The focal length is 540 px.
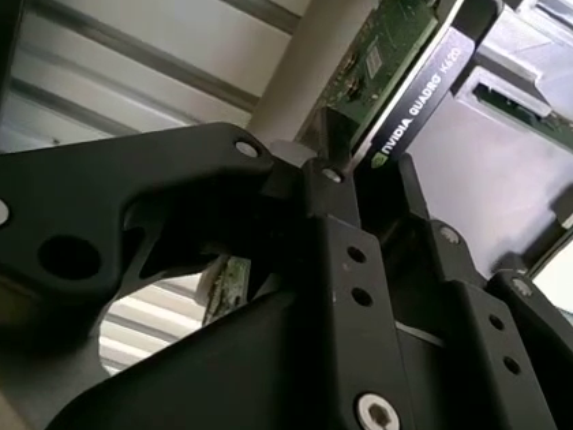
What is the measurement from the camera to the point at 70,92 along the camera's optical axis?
0.759ft

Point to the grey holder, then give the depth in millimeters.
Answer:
(516,190), 236 millimeters

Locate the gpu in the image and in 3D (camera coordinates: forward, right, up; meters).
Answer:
(416, 51), at (0.124, 0.031, 0.039)

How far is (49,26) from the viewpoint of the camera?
0.705 feet

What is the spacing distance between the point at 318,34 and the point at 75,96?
10.7 cm

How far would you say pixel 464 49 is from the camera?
0.400ft

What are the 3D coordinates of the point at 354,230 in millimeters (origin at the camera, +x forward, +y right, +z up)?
(99, 13, -3)

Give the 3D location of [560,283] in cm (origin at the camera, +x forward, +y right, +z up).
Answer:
(24.8, 13.0, -3.3)

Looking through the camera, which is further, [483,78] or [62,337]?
[483,78]

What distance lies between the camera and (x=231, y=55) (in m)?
0.216

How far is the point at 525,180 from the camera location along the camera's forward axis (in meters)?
0.233

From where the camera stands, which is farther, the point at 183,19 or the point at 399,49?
the point at 183,19

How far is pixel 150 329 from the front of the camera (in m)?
0.321

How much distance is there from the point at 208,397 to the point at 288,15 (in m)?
0.170

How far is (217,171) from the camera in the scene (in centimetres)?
10.0

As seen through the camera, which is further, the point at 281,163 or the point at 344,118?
the point at 344,118

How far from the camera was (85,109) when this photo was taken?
0.236 meters

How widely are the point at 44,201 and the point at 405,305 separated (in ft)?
0.231

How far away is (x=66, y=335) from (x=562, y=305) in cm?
25.0
